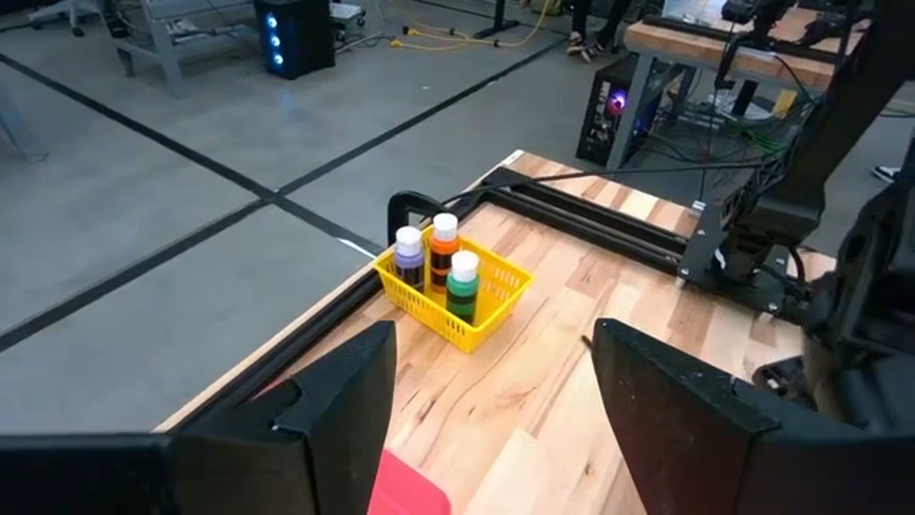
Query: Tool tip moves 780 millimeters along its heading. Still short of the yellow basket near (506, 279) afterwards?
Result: Nope
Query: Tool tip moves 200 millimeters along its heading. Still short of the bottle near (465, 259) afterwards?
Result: Yep
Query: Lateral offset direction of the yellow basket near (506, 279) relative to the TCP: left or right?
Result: Hmm, right.
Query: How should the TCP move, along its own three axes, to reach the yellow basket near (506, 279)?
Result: Go 43 millimeters to the right, 152 millimeters down and 414 millimeters forward.
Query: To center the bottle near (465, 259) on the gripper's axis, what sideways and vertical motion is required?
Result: The sideways and vertical offset from the gripper's axis to the bottle near (465, 259) is 6 millimeters to the left and 105 millimeters down.
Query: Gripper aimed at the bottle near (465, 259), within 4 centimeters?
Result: Nope
